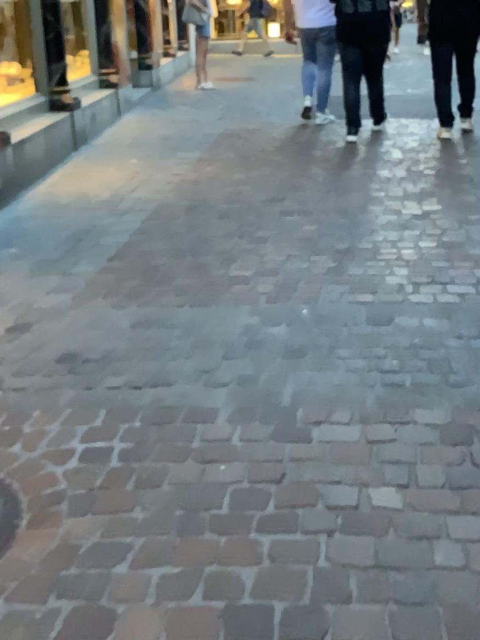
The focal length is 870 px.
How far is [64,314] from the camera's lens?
364 cm

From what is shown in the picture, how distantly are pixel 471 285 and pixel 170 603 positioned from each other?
2225 millimetres

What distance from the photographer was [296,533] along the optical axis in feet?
6.85

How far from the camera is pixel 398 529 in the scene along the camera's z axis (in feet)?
6.81

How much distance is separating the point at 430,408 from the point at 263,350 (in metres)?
0.71

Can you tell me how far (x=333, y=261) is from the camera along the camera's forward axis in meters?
4.09

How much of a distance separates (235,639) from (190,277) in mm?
2356

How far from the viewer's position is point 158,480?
2.36 meters

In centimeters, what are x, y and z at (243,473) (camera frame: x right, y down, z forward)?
(1, 40, 237)

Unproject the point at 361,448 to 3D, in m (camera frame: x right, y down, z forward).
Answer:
(0.34, 0.35, 2.45)

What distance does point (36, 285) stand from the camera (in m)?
4.00

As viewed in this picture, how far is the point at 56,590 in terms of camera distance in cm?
198

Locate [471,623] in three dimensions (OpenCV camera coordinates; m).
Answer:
(0.46, 0.60, 1.78)

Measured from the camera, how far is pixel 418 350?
10.1 ft

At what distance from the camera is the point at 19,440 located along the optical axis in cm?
266
